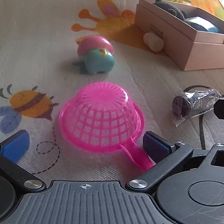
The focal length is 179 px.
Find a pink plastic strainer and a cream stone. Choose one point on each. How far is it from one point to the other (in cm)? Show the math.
Pink plastic strainer: at (101, 115), depth ≈ 13.2 cm
Cream stone: at (153, 42), depth ≈ 28.1 cm
Gap in the image plane ≈ 14.4 cm
Depth gap = 28.1 - 13.2 = 14.9 cm
Straight-line distance = sqrt(gap in the image plane^2 + depth gap^2) = sqrt(14.4^2 + 14.9^2) = 20.7 cm
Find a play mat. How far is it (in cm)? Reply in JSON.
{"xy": [37, 27], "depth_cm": 34.0}
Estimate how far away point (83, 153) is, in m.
0.142
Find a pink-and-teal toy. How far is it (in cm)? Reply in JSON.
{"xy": [96, 56], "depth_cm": 21.8}
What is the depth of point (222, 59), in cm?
24.7
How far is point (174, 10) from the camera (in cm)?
28.6
